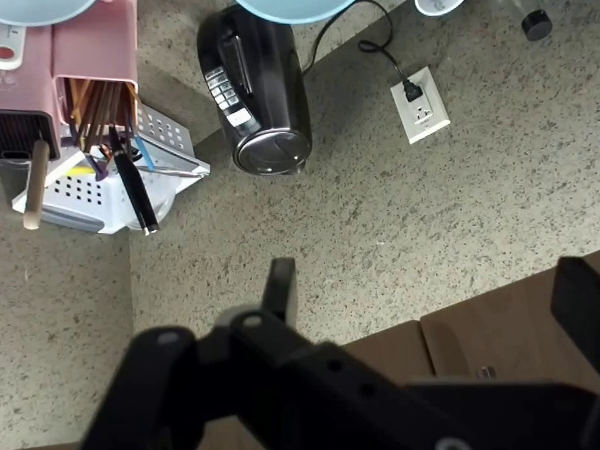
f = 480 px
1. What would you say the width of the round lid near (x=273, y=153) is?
About 11.1 cm
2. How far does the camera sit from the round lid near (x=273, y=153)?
About 72.2 cm
